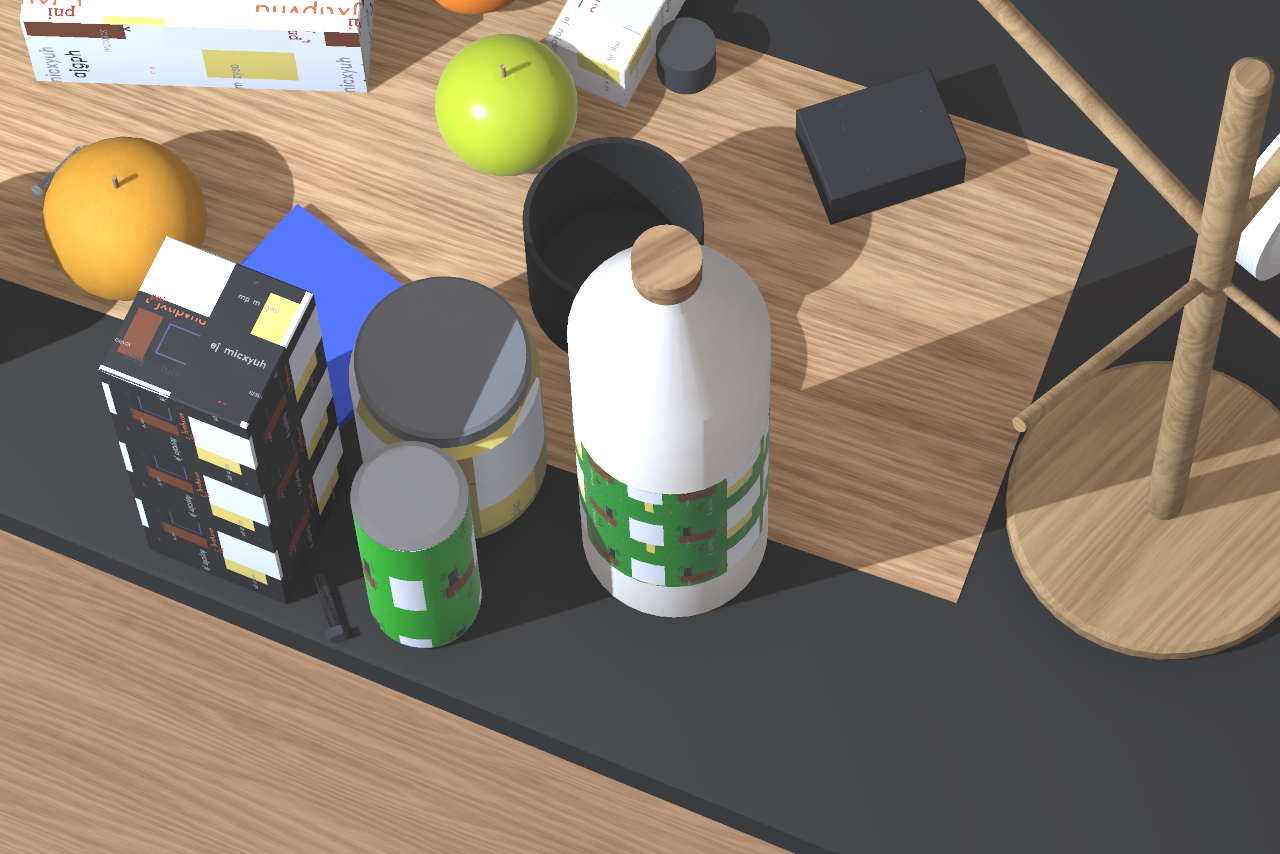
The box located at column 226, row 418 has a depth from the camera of 224 cm.
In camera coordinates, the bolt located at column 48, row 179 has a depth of 252 cm.
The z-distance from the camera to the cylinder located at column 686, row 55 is 252 cm.
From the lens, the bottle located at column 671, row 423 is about 222 cm away.
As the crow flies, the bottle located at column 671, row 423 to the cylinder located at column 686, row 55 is 35 cm.
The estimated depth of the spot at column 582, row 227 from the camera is 251 cm.
